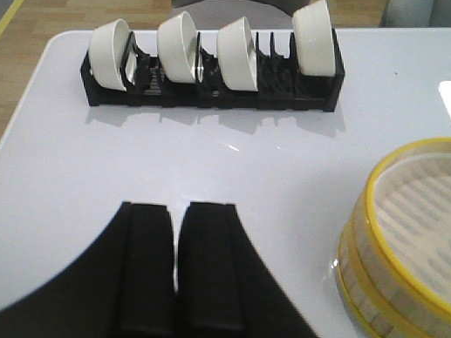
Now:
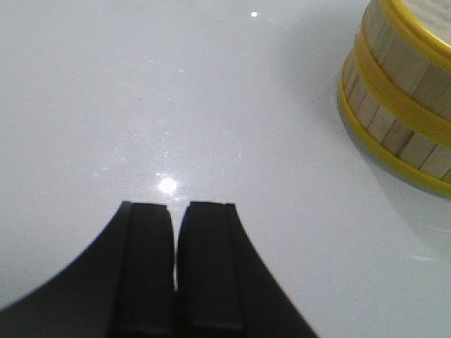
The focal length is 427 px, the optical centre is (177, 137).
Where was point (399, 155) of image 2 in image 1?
[384, 337]
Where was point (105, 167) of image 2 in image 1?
out of view
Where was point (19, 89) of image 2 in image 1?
[67, 251]
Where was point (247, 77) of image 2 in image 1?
[258, 243]
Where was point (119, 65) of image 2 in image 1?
hidden
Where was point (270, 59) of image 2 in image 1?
[278, 223]
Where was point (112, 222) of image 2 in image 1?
on the gripper
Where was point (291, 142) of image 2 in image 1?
hidden
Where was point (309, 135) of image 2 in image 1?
[310, 307]
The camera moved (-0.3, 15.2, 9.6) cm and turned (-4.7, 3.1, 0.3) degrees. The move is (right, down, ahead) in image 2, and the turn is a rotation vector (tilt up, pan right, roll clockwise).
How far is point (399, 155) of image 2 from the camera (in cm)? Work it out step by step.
In image 1: (384, 337)
Lens distortion: small
With the camera's turn undone = (384, 337) rotated by (4.7, -3.1, -0.3) degrees = (351, 291)
Shift in y = 291 - 155 = 136 px
Pixels from centre = 291 - 137 = 154 px
Depth = (focal length · move down - pixels from centre · move ahead) / shift = (427 · 15.2 - 154 · 9.6) / 136 = (6490.4 - 1478.4) / 136 = 5012 / 136 = 36.9 cm
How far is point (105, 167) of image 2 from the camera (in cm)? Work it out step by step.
In image 1: out of view, so can't triangulate
Depth ≈ 38.8 cm
